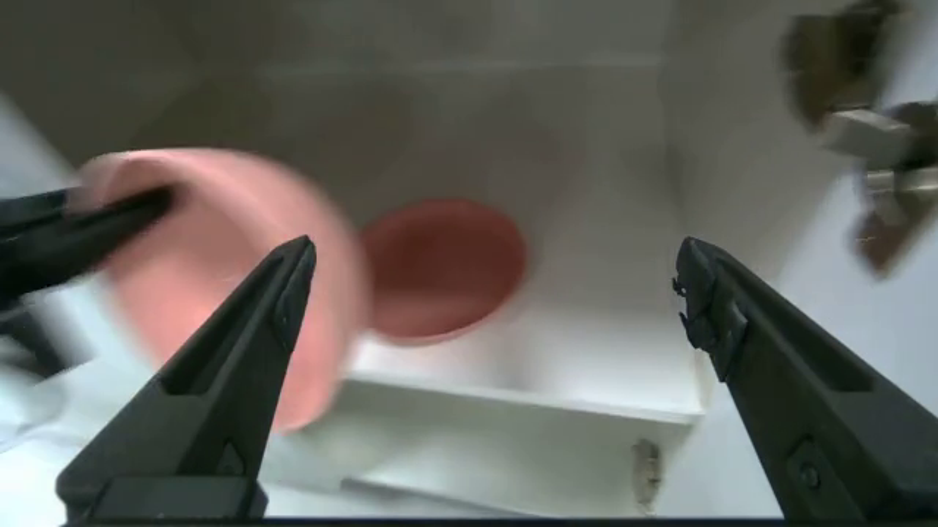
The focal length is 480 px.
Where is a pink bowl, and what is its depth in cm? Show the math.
Pixel: (444, 246)
Opposite edges: (373, 277), (525, 261)
Size in the image = sqrt((525 - 373)^2 + (277 - 261)^2) = 153 px
True size: about 13.1 cm
Depth = focal length * true size / size in the image = 480 * 13.1 / 153 = 41.1 cm
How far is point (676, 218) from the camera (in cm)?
41.6
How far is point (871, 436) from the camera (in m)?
0.063
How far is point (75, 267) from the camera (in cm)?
22.2
